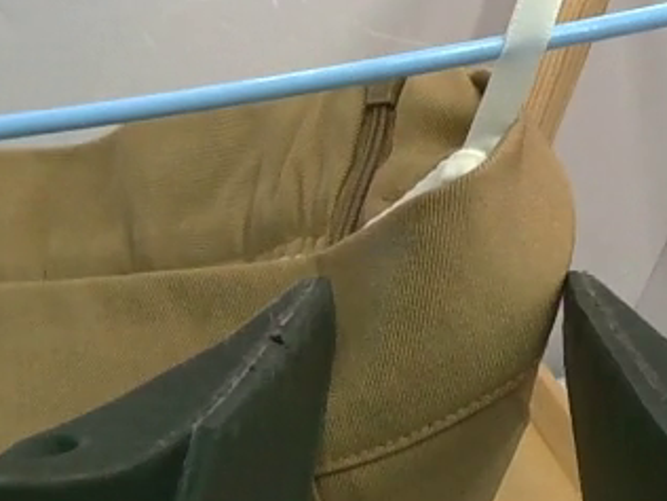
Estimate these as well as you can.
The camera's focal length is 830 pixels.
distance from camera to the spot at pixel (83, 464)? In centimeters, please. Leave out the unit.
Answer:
7.1
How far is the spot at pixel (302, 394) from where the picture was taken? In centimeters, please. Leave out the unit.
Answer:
12.1
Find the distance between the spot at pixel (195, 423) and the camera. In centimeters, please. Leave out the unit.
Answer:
8.5
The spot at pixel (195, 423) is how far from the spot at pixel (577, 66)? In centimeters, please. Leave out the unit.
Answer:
53.3
